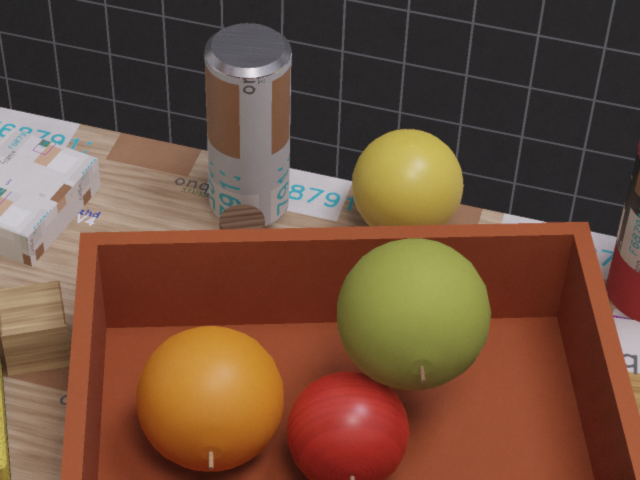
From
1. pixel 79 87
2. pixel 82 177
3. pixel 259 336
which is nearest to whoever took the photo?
pixel 259 336

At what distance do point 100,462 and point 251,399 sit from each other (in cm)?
10.8

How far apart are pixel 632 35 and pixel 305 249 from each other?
487mm

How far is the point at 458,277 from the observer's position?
784 mm

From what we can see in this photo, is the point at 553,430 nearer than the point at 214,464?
No

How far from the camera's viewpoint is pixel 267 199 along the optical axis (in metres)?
0.969

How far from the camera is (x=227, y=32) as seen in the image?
91.9 centimetres

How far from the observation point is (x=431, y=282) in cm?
77.6

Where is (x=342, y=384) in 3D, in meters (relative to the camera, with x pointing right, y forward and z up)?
(0.012, 0.804, -0.078)

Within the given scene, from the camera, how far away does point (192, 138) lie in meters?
1.466

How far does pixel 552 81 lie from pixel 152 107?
0.395m

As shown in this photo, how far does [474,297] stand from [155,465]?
0.207 metres

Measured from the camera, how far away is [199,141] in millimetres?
1466

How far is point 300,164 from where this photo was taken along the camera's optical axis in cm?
144.9

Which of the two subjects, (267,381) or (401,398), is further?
(401,398)

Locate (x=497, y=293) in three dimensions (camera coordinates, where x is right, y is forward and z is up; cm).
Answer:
(10.9, 91.4, -3.3)

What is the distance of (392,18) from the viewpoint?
4.267 ft
